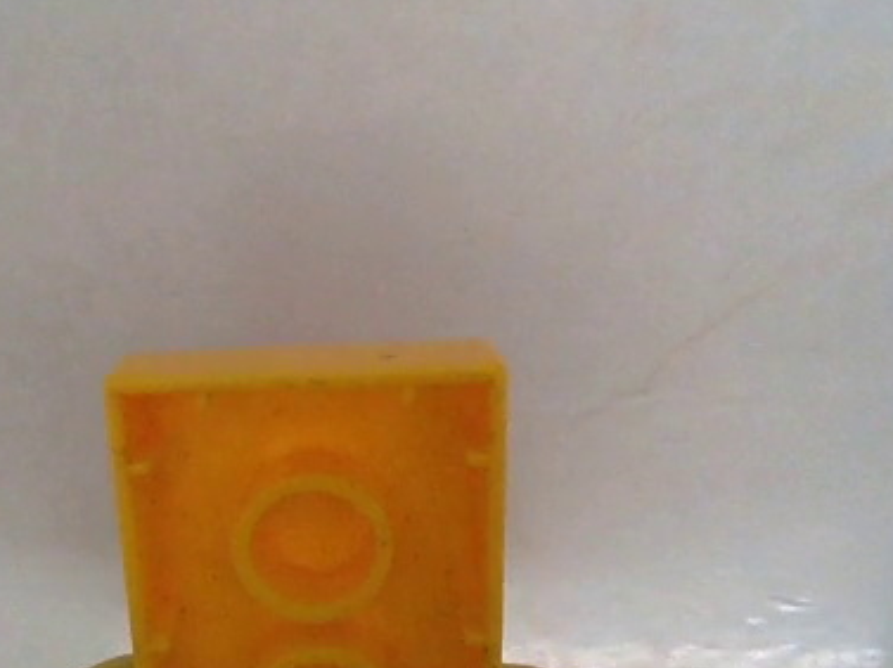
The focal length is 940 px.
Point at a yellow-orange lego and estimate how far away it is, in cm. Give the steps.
Location: (309, 493)
Edges: (136, 643), (498, 643)
Size in pixels = 498 - 136 = 362 px
Physical size ≈ 3.0 cm
Distance from the camera = focal length × physical size / size in pixels = 940 × 3.0 / 362 = 7.8 cm
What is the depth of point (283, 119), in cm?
11.6
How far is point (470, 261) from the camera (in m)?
0.12
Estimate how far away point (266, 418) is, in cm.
7.4
